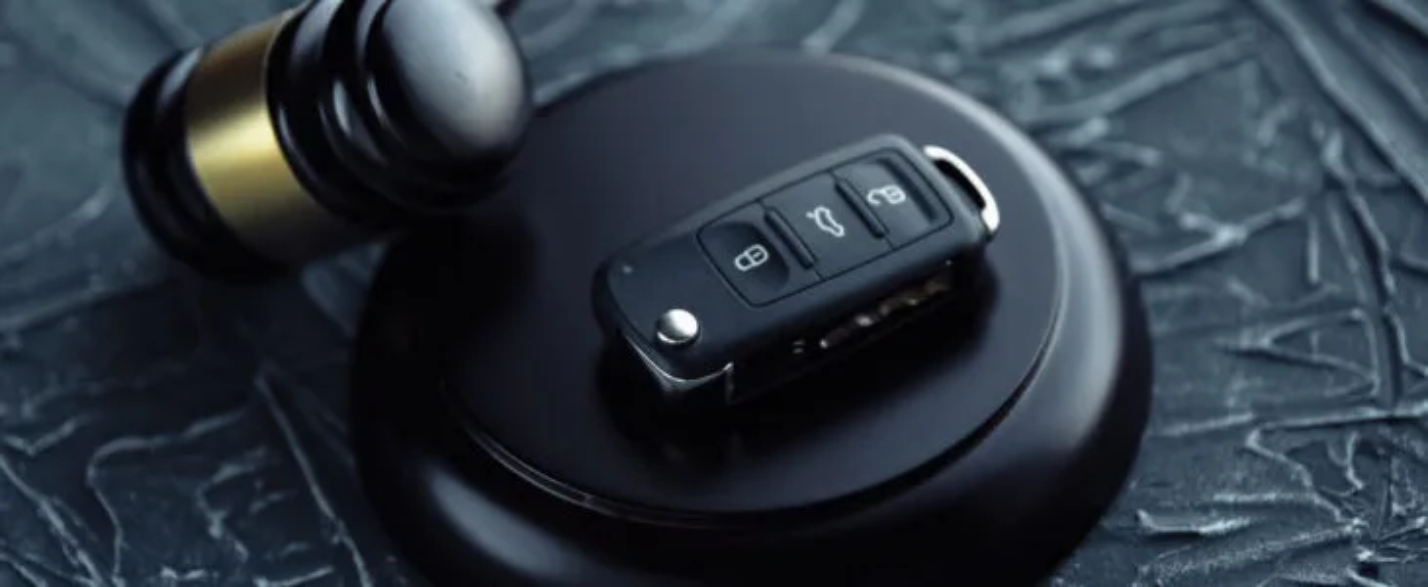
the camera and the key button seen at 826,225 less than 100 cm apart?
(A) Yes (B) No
(A)
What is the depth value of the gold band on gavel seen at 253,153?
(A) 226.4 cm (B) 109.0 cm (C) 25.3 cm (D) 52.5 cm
(D)
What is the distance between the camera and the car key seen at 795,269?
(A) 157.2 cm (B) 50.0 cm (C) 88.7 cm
(B)
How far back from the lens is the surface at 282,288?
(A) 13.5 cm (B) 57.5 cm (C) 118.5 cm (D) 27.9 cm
(B)
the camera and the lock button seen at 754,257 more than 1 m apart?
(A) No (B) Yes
(A)
